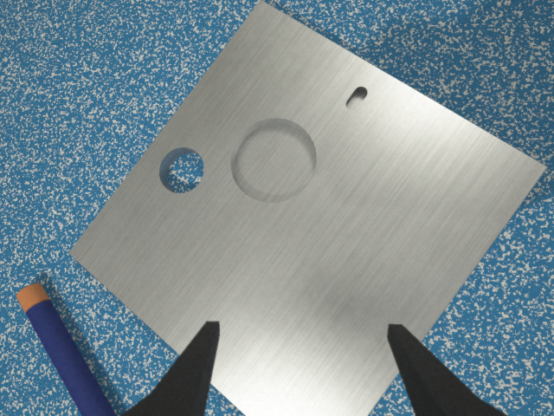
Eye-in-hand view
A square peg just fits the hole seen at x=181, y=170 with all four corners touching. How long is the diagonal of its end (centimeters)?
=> 3.0
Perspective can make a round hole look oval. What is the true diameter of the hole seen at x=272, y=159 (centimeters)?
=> 5.3
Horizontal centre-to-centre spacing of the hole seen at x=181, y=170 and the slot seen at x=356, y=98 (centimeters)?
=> 11.6
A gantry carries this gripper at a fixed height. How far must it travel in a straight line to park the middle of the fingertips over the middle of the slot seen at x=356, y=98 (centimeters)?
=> 12.2
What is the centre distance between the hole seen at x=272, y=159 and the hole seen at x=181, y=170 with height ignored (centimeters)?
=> 5.8
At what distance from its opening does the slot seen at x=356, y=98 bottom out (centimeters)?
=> 0.7
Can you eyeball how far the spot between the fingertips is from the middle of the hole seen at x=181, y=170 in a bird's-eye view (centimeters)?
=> 11.8
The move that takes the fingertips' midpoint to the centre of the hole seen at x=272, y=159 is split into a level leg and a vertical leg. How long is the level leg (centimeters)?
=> 8.9
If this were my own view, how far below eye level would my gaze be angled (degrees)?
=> 76
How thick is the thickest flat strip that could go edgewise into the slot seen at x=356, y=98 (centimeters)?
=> 0.8
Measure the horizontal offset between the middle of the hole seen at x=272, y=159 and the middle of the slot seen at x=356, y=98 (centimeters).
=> 6.2
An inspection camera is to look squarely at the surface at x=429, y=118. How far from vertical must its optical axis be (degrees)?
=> 0
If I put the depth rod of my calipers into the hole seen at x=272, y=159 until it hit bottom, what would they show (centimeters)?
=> 0.9
